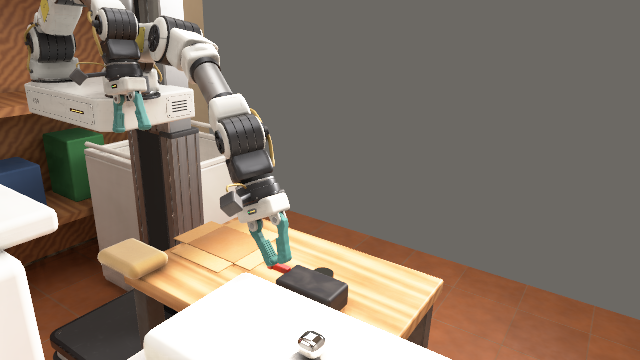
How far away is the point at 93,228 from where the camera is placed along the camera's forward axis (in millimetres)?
2497

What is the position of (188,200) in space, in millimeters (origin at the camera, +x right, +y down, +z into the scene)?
(-421, 66, 1444)

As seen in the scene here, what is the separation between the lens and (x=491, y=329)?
194.3cm

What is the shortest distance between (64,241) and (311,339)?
7.627ft

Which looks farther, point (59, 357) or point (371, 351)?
point (59, 357)

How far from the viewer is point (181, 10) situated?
1283 millimetres

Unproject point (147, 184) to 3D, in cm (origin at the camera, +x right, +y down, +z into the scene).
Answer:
(-56.2, 1.5, 146.7)

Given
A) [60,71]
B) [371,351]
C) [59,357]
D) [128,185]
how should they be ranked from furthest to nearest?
1. [128,185]
2. [59,357]
3. [60,71]
4. [371,351]

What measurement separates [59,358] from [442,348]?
4.573 ft

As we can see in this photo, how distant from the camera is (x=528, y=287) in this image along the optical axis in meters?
2.261

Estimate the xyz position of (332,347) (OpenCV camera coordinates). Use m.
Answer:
(0.014, 0.186, 0.500)

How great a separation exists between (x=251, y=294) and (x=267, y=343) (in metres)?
0.098

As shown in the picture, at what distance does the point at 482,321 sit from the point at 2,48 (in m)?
2.413

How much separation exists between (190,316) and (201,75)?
0.405 meters

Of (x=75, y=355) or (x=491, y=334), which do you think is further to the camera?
(x=491, y=334)

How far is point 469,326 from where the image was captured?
1.957m

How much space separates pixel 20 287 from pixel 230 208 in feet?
1.412

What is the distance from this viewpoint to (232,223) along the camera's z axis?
4.063 ft

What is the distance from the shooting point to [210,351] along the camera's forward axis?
0.488 m

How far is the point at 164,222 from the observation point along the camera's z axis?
4.826 feet

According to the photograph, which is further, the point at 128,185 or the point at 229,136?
the point at 128,185

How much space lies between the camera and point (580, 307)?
6.938 feet

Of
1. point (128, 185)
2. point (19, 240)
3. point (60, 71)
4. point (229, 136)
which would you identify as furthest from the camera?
point (128, 185)
